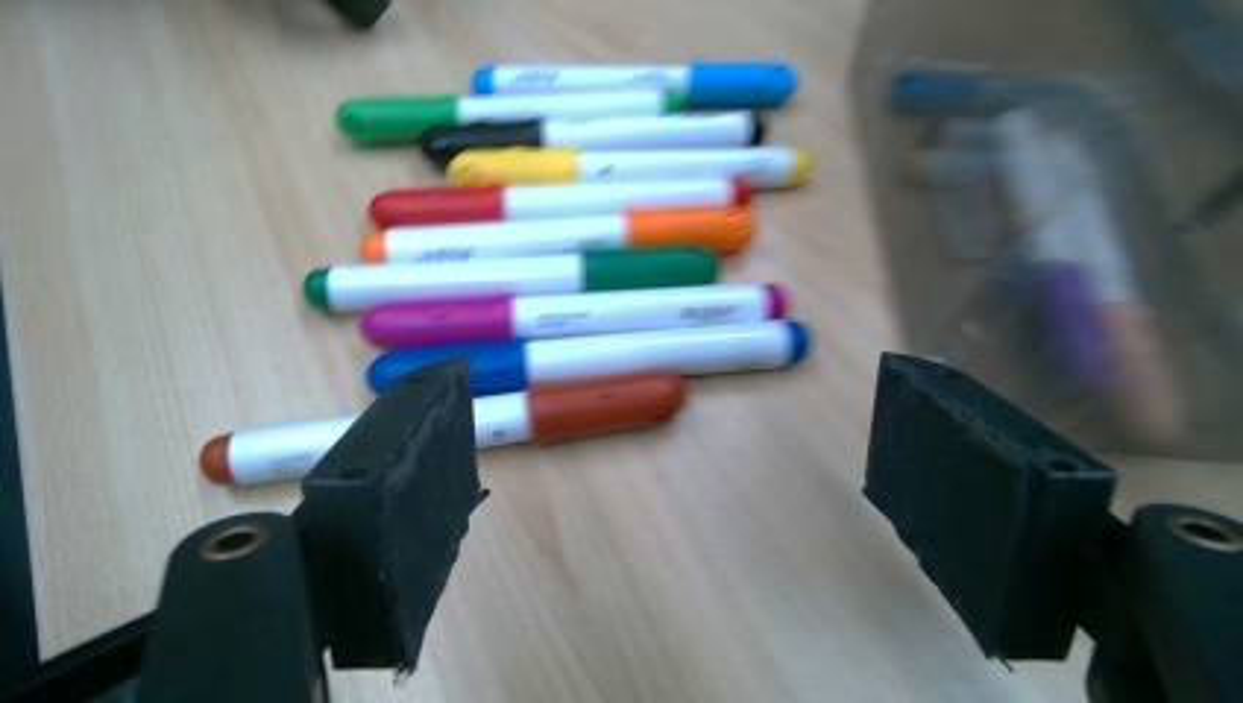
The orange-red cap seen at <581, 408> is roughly 0.6 in across.
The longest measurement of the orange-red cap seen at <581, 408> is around 1.8 in.
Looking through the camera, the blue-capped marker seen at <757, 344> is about 7.8 in away.
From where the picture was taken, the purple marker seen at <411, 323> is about 7.5 in away.
